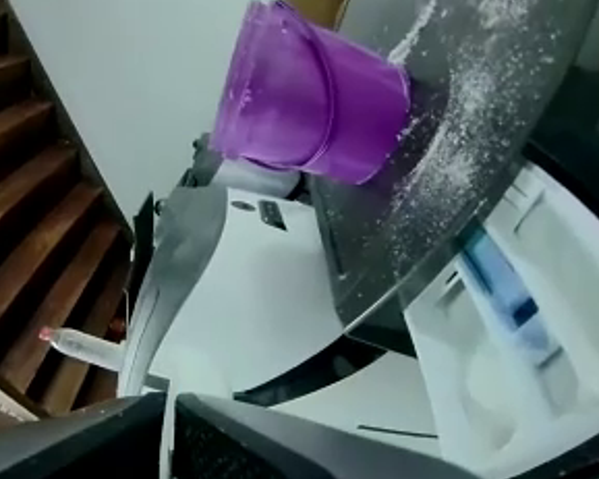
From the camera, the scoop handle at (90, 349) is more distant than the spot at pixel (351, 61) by 32 cm.
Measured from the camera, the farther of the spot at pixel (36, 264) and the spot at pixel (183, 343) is the spot at pixel (36, 264).
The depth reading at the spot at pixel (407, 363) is 54 cm.
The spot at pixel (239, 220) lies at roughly 58 cm from the camera.
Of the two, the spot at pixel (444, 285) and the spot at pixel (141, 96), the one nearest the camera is the spot at pixel (444, 285).
